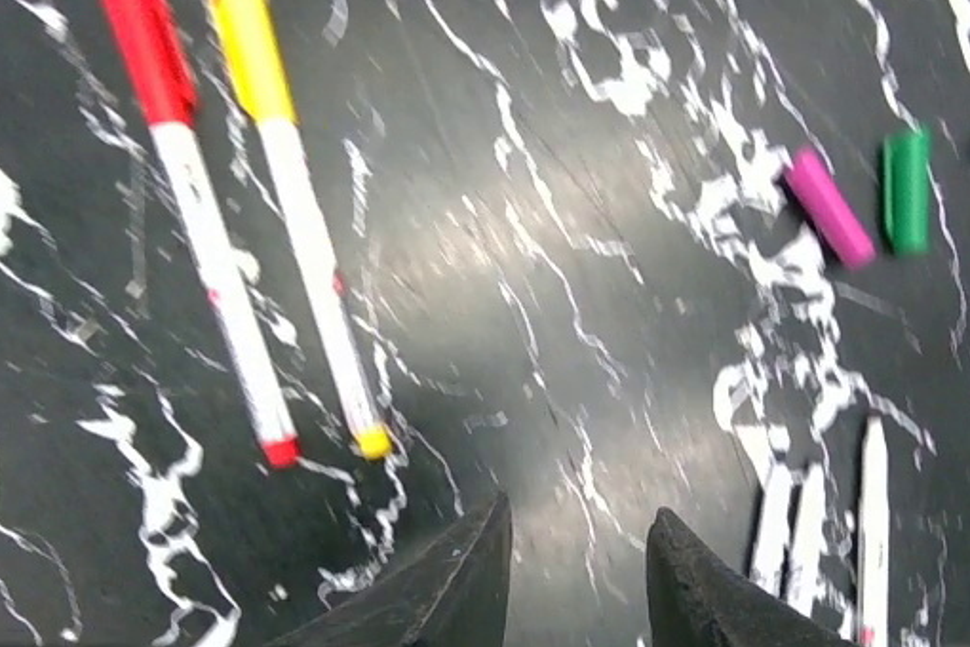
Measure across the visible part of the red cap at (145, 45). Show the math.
Actual span ≈ 1.6 cm
Edges: (121, 55), (175, 35)
Span in the image = sqrt((175 - 121)^2 + (55 - 35)^2) = 58 px
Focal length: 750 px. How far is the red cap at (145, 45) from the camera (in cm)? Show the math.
Depth = focal length * actual span / span in the image = 750 * 1.6 / 58 = 20.7 cm
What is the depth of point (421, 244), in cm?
23.3
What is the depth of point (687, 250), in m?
0.251
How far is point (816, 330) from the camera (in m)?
0.264
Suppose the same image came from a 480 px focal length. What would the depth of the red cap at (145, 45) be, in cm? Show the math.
Depth = focal length * actual span / span in the image = 480 * 1.6 / 58 = 13.2 cm
